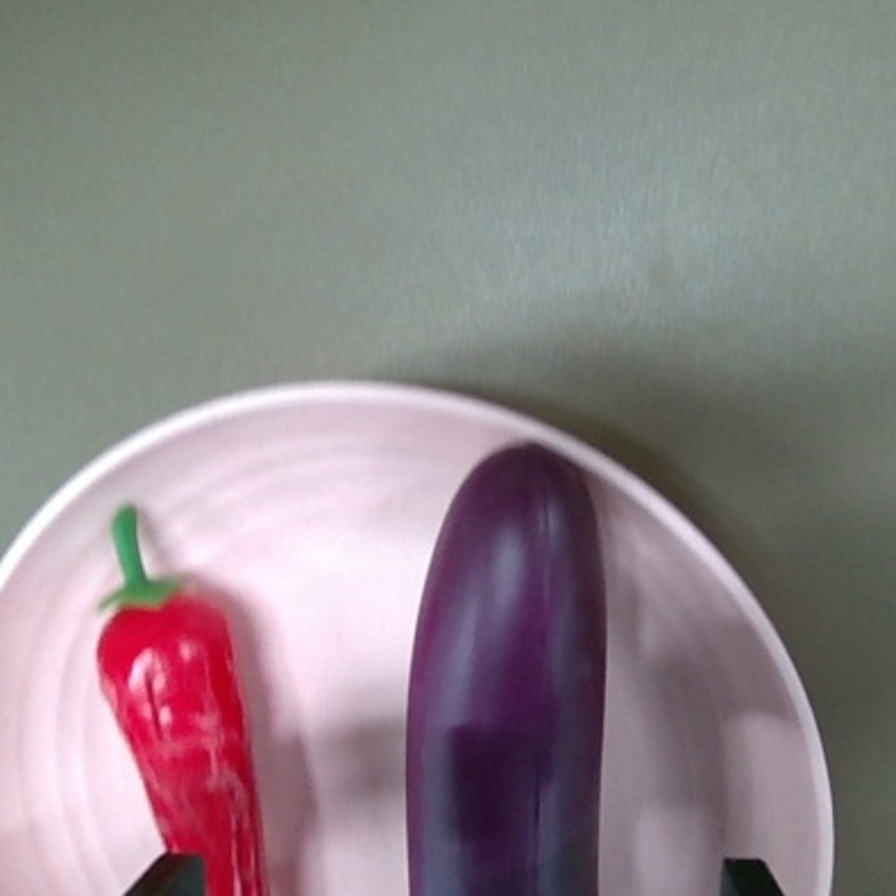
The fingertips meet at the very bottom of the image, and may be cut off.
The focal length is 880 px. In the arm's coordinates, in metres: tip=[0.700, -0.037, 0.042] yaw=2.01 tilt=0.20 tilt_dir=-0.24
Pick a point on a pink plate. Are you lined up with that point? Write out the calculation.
Pink plate: pixel (300, 500)
Where the gripper would land: (469, 868)
Offset right in the picture ≈ -0.042 m
Offset up in the picture ≈ 0.064 m
Picture right, in the arm's axes = (cos(yaw), sin(yaw)) = (cos(2.01), sin(2.01)) = (-0.425, 0.905)
Picture up, in the arm's axes = (-sin(yaw), cos(yaw)) = (-0.905, -0.425)
Move = offset right × picture right + offset up × picture up = -0.042 × (-0.425, 0.905) + 0.064 × (-0.905, -0.425) = (-0.040, -0.065) m
New position = tip + move = (0.700, -0.037) + (-0.040, -0.065) = (0.660, -0.102) m
Distance to move = √((-0.040)² + (-0.065)²) = 0.076 m
Lined up (within 0.02 m)? 0.076 ≥ 0.02, so no
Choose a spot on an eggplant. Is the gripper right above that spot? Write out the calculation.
Eggplant: pixel (506, 672)
Where the gripper would land: (469, 868)
Offset right in the picture ≈ 0.008 m
Offset up in the picture ≈ 0.039 m
Picture right, in the arm's axes = (cos(yaw), sin(yaw)) = (cos(2.01), sin(2.01)) = (-0.425, 0.905)
Picture up, in the arm's axes = (-sin(yaw), cos(yaw)) = (-0.905, -0.425)
Move = offset right × picture right + offset up × picture up = 0.008 × (-0.425, 0.905) + 0.039 × (-0.905, -0.425) = (-0.039, -0.009) m
New position = tip + move = (0.700, -0.037) + (-0.039, -0.009) = (0.661, -0.046) m
Distance to move = √((-0.039)² + (-0.009)²) = 0.040 m
Lined up (within 0.02 m)? 0.040 ≥ 0.02, so no
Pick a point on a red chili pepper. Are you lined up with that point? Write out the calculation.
Red chili pepper: pixel (164, 649)
Where the gripper would land: (469, 868)
Offset right in the picture ≈ -0.069 m
Offset up in the picture ≈ 0.034 m
Picture right, in the arm's axes = (cos(yaw), sin(yaw)) = (cos(2.01), sin(2.01)) = (-0.425, 0.905)
Picture up, in the arm's axes = (-sin(yaw), cos(yaw)) = (-0.905, -0.425)
Move = offset right × picture right + offset up × picture up = -0.069 × (-0.425, 0.905) + 0.034 × (-0.905, -0.425) = (-0.001, -0.077) m
New position = tip + move = (0.700, -0.037) + (-0.001, -0.077) = (0.699, -0.114) m
Distance to move = √((-0.001)² + (-0.077)²) = 0.077 m
Lined up (within 0.02 m)? 0.077 ≥ 0.02, so no
